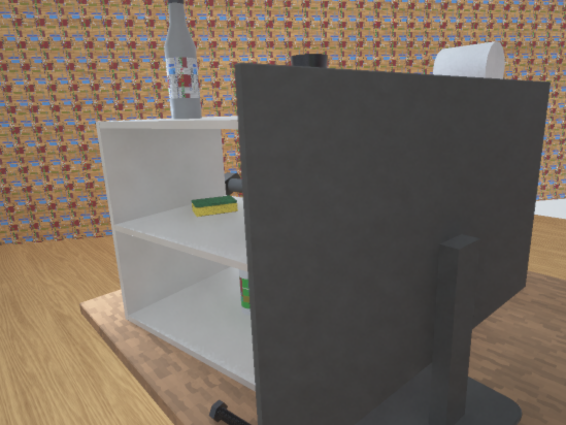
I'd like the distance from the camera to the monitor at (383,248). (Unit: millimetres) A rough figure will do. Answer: 391
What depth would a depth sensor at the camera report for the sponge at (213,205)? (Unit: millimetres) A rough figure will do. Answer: 839
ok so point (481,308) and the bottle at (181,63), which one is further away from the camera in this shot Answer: bottle at (181,63)
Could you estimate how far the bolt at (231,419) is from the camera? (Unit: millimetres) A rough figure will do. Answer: 551
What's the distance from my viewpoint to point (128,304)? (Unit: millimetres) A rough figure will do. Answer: 853
